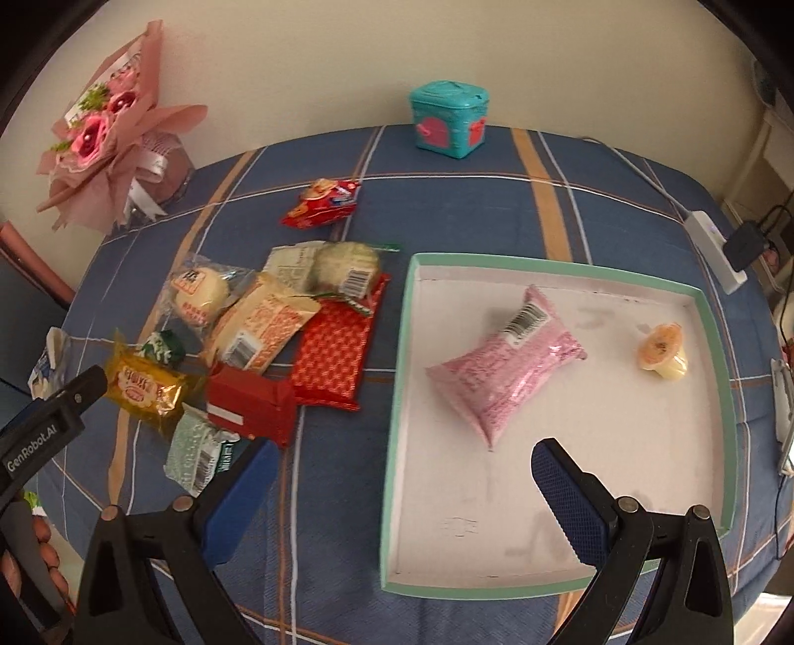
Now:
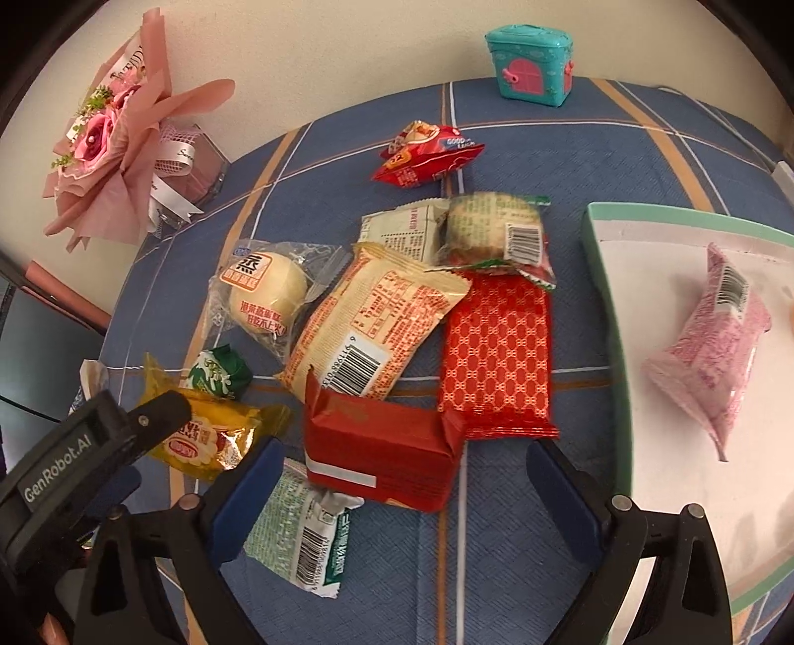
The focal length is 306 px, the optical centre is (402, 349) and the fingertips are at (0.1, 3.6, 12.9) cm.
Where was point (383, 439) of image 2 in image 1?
[244, 391]
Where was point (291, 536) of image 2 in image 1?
[193, 457]
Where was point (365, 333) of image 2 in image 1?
[250, 331]
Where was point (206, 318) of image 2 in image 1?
[159, 308]
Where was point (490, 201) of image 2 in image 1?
[347, 249]
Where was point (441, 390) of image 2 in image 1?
[291, 373]
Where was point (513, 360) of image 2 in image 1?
[336, 358]
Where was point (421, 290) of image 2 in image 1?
[285, 308]
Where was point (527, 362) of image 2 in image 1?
[344, 360]
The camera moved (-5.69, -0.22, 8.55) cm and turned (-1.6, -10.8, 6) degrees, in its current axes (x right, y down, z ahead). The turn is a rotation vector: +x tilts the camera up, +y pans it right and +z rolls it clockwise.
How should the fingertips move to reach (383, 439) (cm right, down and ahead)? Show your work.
Same point in image 1: (244, 391)
Lens distortion: too large to triangulate
Estimated depth ~ 10.8 cm
Right of the camera = (x - centre x) * depth / focal length = (383 - 402) * 10.8 / 306 = -0.7 cm
Down from the camera = (y - centre y) * depth / focal length = (439 - 349) * 10.8 / 306 = 3.2 cm
From the fingertips = (right, down, depth) - fingertips = (-0.7, 3.2, 10.8) - (0.1, 3.6, 12.9) = (-0.8, -0.4, -2.1) cm
Between the fingers? yes
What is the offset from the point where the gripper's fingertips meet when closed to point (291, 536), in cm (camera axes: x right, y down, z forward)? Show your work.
Same point in image 1: (193, 457)
Lens distortion: significant, but it mostly cancels in the depth
With the camera's turn undone = (193, 457) rotated by (1.6, 10.8, -6) degrees = (280, 454)
Shift in y = 454 - 536 = -82 px
Pixels from centre = 454 - 349 = 105 px
Depth = (focal length * move down - pixels from centre * move ahead) / shift = (306 * (-0.22) - 105 * 8.55) / (-82) = (-67.32 - 897.75) / (-82) = -965.07 / (-82) = 11.8 cm
Right of the camera ~ -5.3 cm
Down from the camera ~ 8.8 cm
From the fingertips = (right, down, depth) - fingertips = (-5.3, 8.8, 11.8) - (0.1, 3.6, 12.9) = (-5.4, 5.2, -1.1) cm
Between the fingers? no
